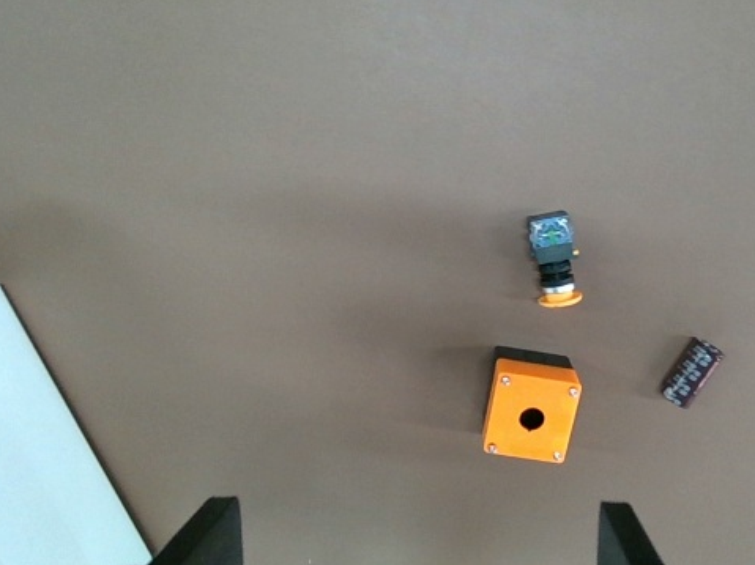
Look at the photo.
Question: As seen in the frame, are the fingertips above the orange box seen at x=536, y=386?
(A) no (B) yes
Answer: (A)

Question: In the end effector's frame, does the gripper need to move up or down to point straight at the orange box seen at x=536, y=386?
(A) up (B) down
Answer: (B)

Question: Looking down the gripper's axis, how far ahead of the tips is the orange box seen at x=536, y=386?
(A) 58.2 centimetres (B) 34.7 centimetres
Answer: (B)

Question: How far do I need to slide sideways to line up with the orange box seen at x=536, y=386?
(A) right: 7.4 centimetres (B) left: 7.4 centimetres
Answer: (A)

